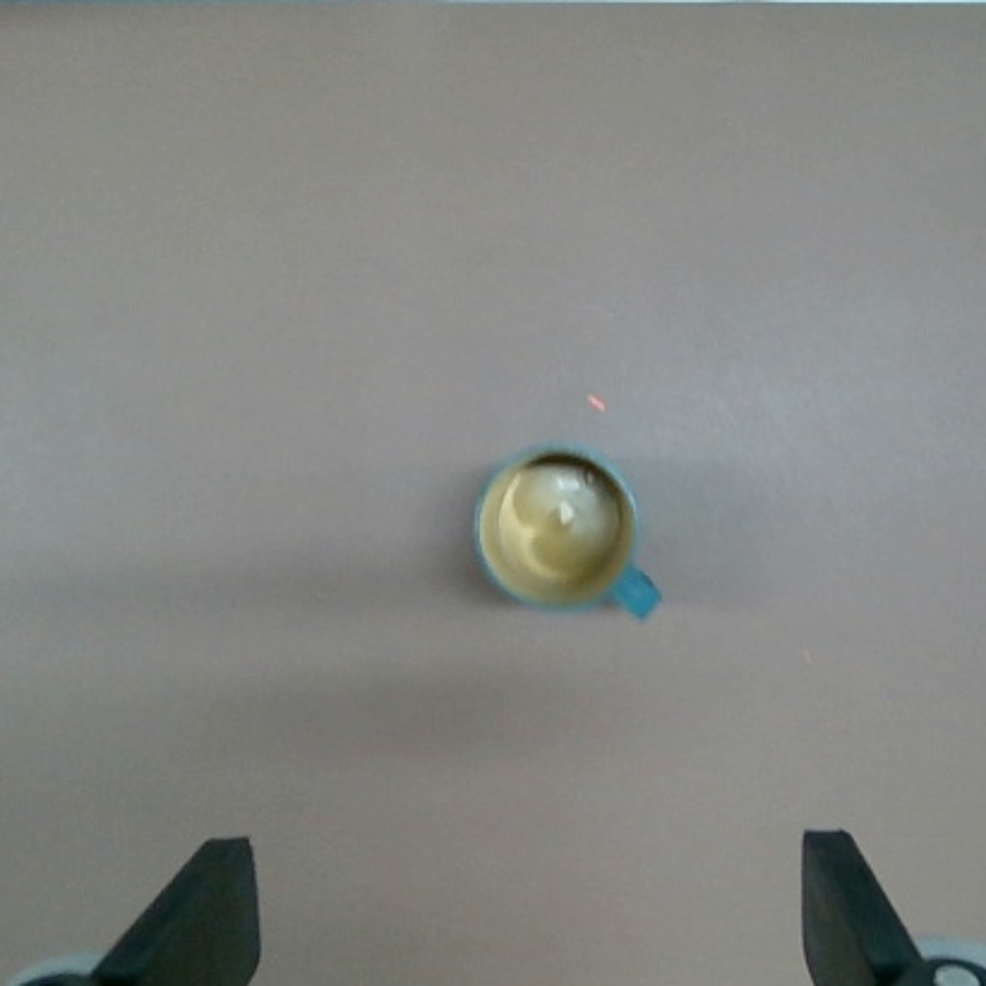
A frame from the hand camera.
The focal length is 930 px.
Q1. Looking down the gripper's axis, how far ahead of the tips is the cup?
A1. 39.5 centimetres

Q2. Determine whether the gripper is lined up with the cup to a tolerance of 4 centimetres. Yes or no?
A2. Yes

